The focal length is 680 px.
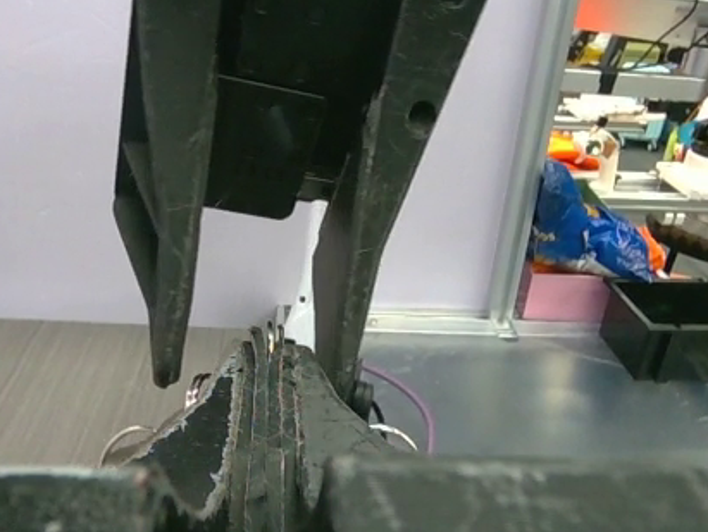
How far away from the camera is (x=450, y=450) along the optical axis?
0.683m

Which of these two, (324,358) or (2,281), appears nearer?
(324,358)

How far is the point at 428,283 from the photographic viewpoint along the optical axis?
35.17 inches

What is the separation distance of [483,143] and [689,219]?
1031 mm

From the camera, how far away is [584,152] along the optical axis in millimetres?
1315

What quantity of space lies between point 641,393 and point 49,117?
29.40 inches

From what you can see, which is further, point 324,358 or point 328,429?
point 324,358

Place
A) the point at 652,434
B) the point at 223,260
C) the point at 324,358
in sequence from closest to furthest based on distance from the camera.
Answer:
1. the point at 324,358
2. the point at 652,434
3. the point at 223,260

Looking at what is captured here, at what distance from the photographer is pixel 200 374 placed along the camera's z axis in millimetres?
758

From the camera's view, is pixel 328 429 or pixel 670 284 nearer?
pixel 328 429

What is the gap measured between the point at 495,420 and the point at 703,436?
21.5 centimetres

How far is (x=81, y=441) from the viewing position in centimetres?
64.5

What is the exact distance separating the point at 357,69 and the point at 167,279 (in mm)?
83

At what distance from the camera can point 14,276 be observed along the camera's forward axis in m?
0.833

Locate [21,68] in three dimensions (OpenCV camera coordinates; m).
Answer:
(-0.372, -0.222, 0.725)

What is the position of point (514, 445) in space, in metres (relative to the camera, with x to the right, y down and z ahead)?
(0.160, 0.181, 0.697)

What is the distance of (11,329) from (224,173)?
71.7cm

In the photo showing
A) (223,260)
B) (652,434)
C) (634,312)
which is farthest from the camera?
(223,260)

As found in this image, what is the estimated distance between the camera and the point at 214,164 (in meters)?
0.212

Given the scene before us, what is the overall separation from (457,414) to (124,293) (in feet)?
1.451

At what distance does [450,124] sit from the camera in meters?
0.800

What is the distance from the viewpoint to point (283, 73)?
195mm

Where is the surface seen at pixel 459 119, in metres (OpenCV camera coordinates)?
(0.119, -0.168, 0.798)
